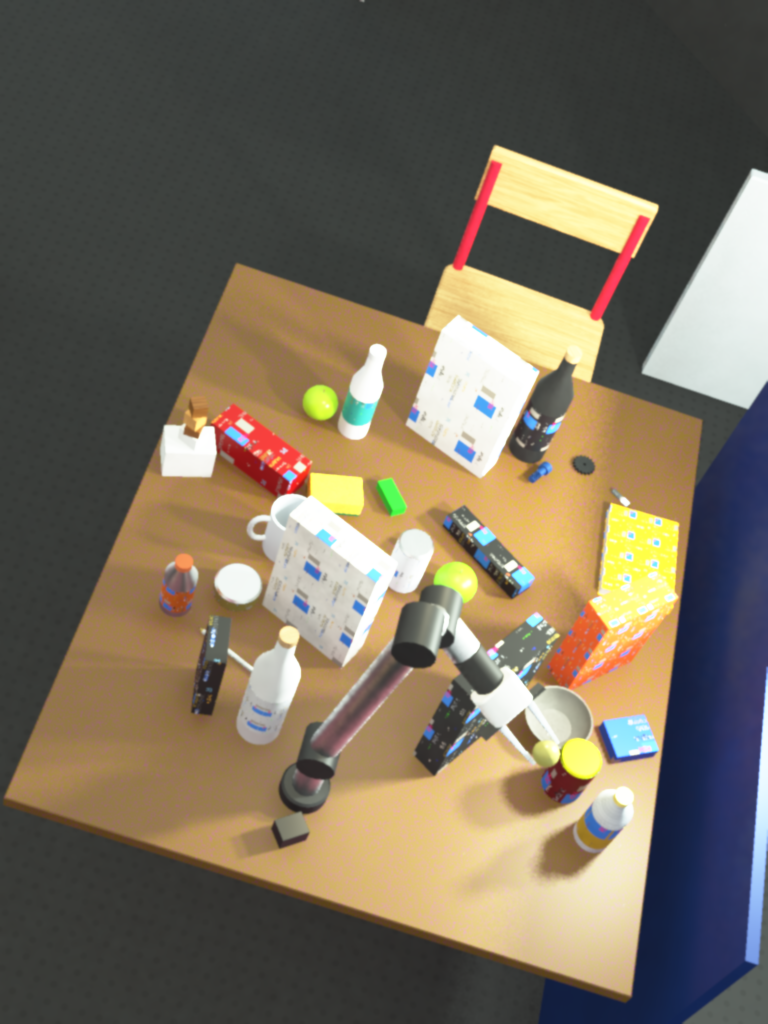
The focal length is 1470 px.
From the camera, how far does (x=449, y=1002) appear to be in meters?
3.159

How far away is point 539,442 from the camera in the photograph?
115.06 inches

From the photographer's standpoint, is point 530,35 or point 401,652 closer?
point 401,652

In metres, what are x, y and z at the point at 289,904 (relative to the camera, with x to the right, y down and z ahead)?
(-0.206, 0.856, 3.204)

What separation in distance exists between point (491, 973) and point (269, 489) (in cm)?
122.6

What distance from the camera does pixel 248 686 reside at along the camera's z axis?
2.383 meters

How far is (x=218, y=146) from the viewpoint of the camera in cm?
455.9

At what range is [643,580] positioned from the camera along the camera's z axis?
101.32 inches

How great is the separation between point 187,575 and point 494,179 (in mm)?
1523

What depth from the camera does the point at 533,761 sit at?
7.142 feet

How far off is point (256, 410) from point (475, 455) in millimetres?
440

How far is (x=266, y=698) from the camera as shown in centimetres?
235.0

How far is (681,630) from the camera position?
3071 mm

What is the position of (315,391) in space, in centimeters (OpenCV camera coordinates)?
(-13.4, -23.6, 287.7)

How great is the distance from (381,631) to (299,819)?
16.61 inches

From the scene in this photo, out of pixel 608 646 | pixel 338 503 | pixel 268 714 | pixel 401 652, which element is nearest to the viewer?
pixel 401 652

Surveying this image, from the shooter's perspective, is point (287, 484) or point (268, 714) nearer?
point (268, 714)

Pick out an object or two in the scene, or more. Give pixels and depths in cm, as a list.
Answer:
- gear (583,465): 299.8 cm
- block (391,497): 281.9 cm
